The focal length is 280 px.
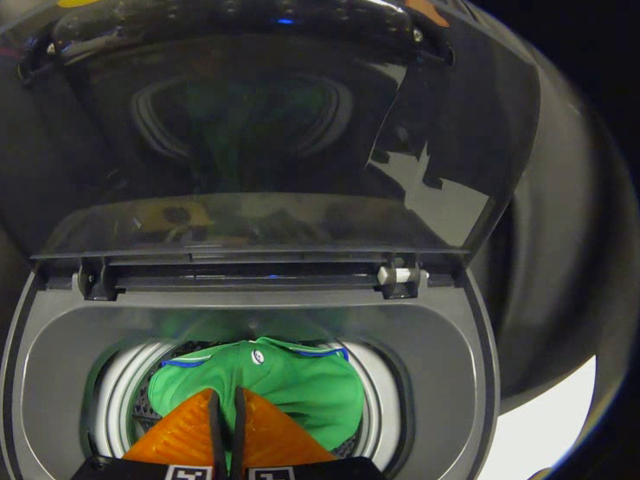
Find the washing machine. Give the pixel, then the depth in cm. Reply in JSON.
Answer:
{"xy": [266, 316], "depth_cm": 18.3}

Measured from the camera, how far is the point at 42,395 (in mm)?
96

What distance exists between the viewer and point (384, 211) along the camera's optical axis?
0.562ft

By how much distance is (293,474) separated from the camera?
5.3 cm

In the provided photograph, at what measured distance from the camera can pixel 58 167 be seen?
102 millimetres

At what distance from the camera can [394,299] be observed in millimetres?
192

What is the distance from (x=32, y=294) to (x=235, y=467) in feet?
0.72

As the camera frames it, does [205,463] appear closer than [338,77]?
Yes

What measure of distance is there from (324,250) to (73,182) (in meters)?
0.16

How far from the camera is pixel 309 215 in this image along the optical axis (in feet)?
0.54

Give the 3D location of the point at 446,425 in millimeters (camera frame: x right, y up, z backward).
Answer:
(109, -142, -150)

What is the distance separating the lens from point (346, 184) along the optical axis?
0.15 meters

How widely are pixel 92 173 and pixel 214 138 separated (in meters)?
0.07

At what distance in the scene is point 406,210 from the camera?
173 mm

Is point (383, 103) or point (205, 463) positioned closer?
point (205, 463)

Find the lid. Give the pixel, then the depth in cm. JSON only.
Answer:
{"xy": [245, 120], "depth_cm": 11.8}

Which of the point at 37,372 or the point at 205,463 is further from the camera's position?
the point at 37,372

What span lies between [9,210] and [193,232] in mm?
140

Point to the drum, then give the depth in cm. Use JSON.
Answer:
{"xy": [380, 406], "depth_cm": 19.8}

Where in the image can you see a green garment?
(297,380)

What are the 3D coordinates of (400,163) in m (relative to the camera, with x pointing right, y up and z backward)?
(0.047, 0.049, -0.148)
